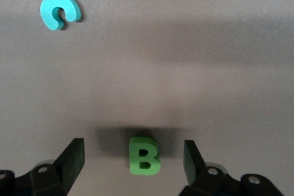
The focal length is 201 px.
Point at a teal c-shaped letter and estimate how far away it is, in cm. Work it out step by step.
Position in the image: (58, 11)
Endpoints: (42, 18), (76, 2)
Size in the image = sqrt((76 - 42)^2 + (18 - 2)^2) = 38 px
Real size: about 2.6 cm
Distance = focal length * real size / size in the image = 201 * 2.6 / 38 = 13.8 cm
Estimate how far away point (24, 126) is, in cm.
16.6
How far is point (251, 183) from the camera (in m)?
0.098
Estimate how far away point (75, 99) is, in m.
0.156
